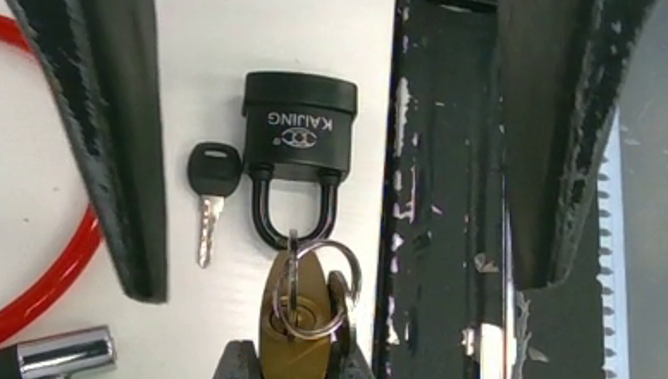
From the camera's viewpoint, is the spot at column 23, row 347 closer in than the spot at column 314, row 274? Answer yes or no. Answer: No.
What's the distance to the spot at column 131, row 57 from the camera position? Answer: 10.9 centimetres.
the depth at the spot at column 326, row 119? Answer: 37.1 centimetres.
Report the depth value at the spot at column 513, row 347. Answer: 36.9 centimetres.
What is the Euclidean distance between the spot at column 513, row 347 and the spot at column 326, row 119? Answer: 14.6 centimetres.
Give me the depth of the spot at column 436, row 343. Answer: 36.4 centimetres.
